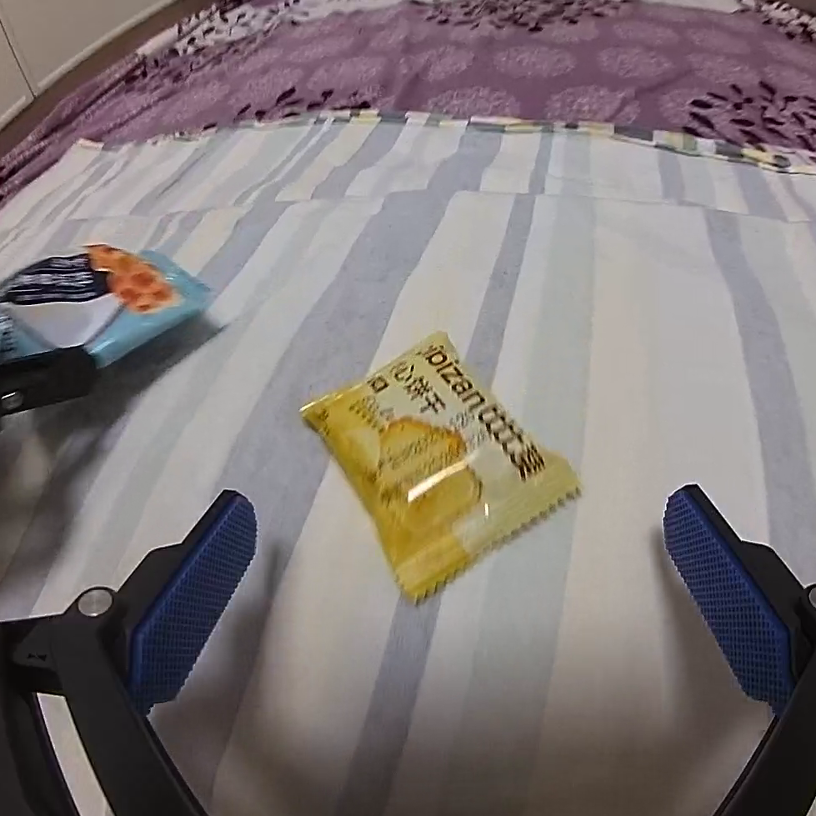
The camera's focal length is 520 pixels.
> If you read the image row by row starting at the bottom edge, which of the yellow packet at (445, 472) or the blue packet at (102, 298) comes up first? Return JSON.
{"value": "the yellow packet"}
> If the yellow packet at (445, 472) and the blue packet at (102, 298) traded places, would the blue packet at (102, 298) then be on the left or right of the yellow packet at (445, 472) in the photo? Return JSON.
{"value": "right"}
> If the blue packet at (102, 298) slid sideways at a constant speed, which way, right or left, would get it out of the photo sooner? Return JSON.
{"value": "left"}
